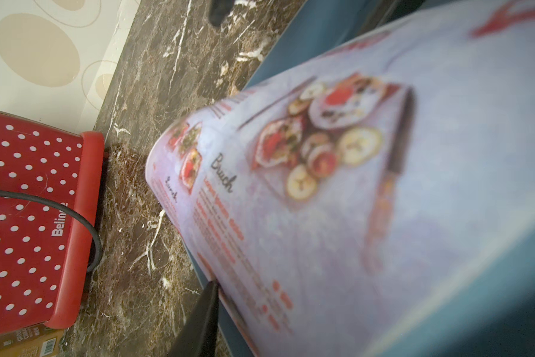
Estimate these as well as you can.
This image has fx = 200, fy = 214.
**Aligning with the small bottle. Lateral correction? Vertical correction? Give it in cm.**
30.7 cm left / 23.8 cm down

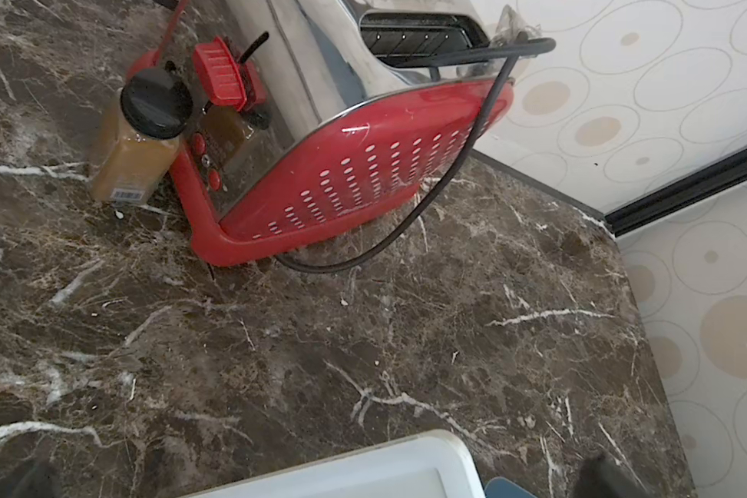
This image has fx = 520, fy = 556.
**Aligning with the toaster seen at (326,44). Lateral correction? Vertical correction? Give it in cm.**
0.9 cm right / 2.4 cm up

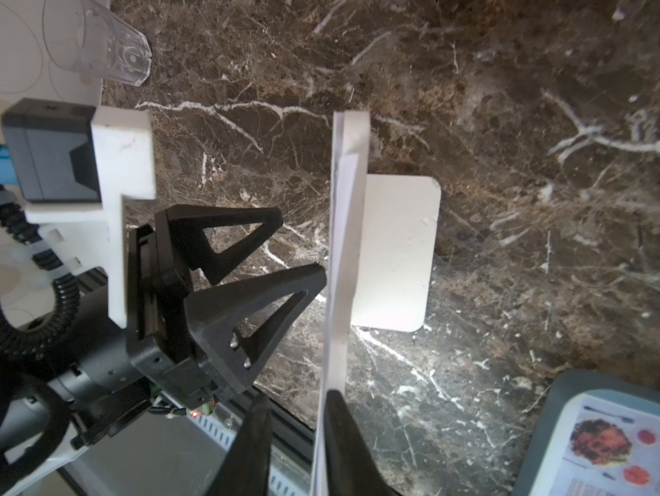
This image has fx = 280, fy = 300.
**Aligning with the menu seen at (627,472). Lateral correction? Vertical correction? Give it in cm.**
28.0 cm right / 17.7 cm down

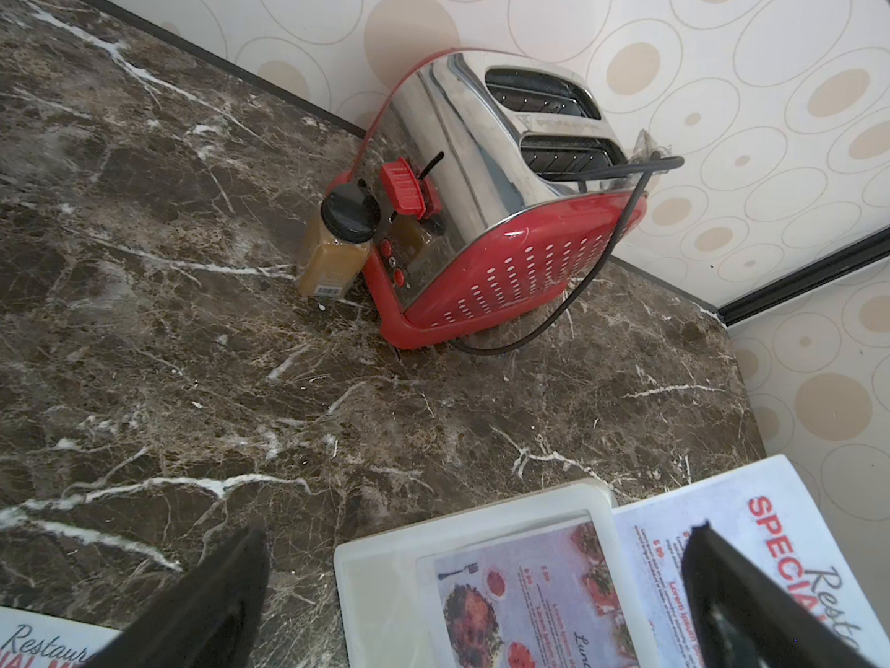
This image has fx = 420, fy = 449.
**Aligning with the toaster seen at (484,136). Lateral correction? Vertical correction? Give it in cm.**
0.9 cm right / 6.0 cm up

